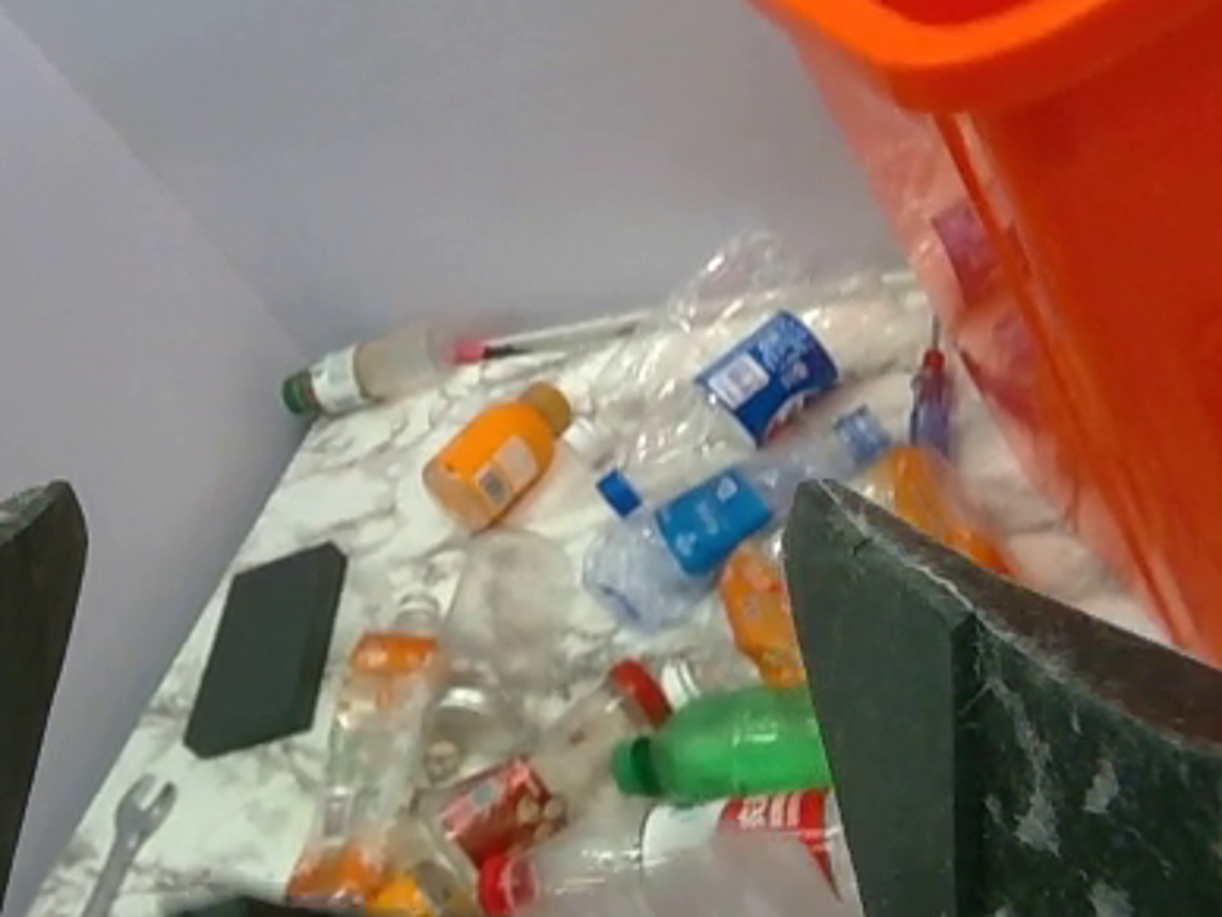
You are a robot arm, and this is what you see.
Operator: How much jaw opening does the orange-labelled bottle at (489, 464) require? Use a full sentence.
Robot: The real-world width of the orange-labelled bottle at (489, 464) is close to 6.2 centimeters.
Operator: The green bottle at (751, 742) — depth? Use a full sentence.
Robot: In camera coordinates, the green bottle at (751, 742) has a depth of 60.4 centimeters.
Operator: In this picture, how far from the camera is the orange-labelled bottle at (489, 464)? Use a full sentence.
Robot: Seen from the camera, the orange-labelled bottle at (489, 464) lies at a depth of 88.2 centimeters.
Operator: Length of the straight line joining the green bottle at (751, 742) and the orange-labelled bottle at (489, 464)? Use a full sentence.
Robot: The Euclidean distance from the green bottle at (751, 742) to the orange-labelled bottle at (489, 464) measures 32.4 centimeters.
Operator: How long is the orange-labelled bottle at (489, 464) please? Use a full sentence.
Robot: Tip to tip, the orange-labelled bottle at (489, 464) measures about 12.1 centimeters.
